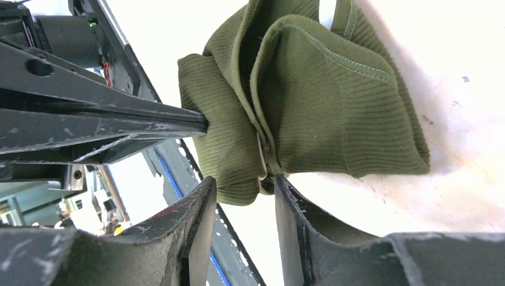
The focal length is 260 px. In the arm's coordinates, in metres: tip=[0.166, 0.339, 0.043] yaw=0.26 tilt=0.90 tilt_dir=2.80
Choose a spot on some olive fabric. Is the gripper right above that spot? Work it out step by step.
Olive fabric: at (293, 84)
Where the gripper would land: (245, 180)
Error right in the picture ≈ 0.017 m
Error up in the picture ≈ 0.056 m
Picture right, in the arm's axes = (cos(yaw), sin(yaw)) = (cos(0.26), sin(0.26)) = (0.966, 0.257)
Picture up, in the arm's axes = (-sin(yaw), cos(yaw)) = (-0.257, 0.966)
Move = error right × picture right + error up × picture up = 0.017 × (0.966, 0.257) + 0.056 × (-0.257, 0.966) = (0.002, 0.058) m
New position = tip + move = (0.166, 0.339) + (0.002, 0.058) = (0.168, 0.397) m
Distance to move = √(0.002² + 0.058²) = 0.058 m
Lined up (within 0.02 m)? 0.058 ≥ 0.02, so no
